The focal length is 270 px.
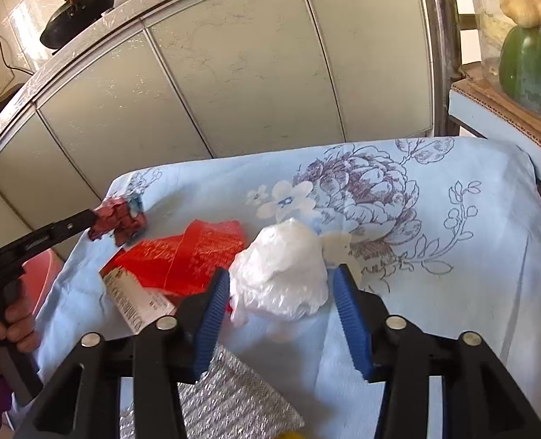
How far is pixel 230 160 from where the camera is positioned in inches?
11.33

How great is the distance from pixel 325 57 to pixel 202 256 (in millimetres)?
663

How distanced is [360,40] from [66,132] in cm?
87.3

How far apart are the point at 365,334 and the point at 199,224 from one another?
0.543ft

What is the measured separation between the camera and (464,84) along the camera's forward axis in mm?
208

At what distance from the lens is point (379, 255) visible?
173mm

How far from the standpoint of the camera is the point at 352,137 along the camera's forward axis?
81.1 centimetres

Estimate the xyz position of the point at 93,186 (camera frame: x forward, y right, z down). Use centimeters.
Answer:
(70.6, -56.0, -9.6)

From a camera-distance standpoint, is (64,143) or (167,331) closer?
(167,331)

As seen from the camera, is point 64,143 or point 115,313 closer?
point 115,313

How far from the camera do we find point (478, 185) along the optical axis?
162mm

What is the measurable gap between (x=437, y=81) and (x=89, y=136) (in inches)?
31.54

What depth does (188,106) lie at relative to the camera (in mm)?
632

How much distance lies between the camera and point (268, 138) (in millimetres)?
751

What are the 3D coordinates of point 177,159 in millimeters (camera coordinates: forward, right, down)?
(727, -269, -171)

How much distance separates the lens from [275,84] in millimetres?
644

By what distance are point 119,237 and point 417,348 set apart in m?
0.300

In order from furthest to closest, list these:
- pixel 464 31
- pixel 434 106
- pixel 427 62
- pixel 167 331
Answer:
pixel 427 62 → pixel 434 106 → pixel 464 31 → pixel 167 331

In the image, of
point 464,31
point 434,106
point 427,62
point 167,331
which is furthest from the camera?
point 427,62

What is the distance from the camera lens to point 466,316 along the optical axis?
0.396 ft

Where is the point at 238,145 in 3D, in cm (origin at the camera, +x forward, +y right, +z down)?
(74.5, -9.2, -21.2)

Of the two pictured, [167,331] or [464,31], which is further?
[464,31]

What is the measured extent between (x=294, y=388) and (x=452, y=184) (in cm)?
18.7
